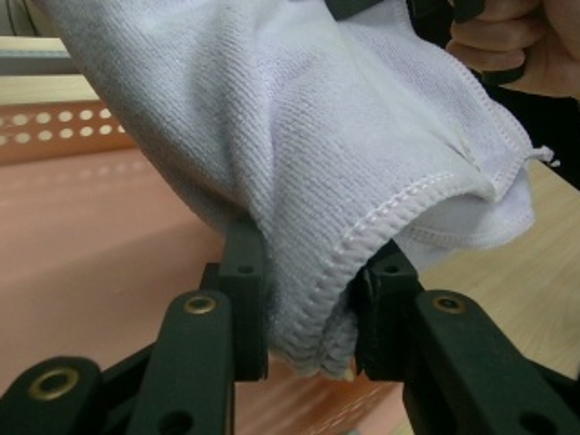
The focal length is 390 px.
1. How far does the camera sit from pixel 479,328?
around 0.066 metres
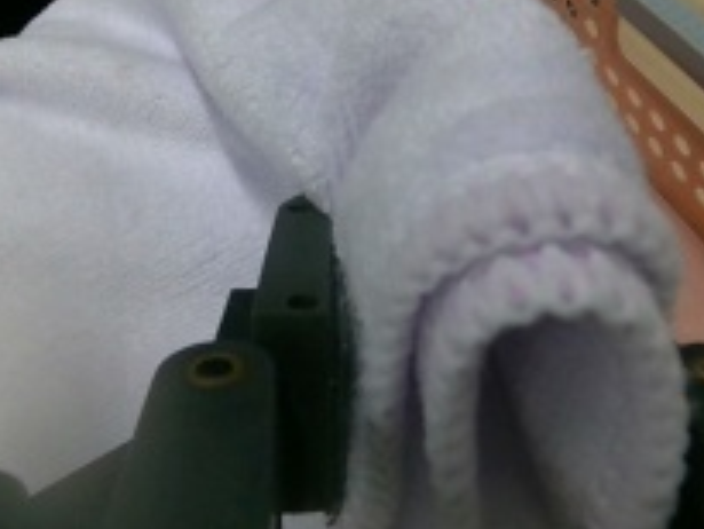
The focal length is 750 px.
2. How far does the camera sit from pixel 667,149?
around 0.283 metres
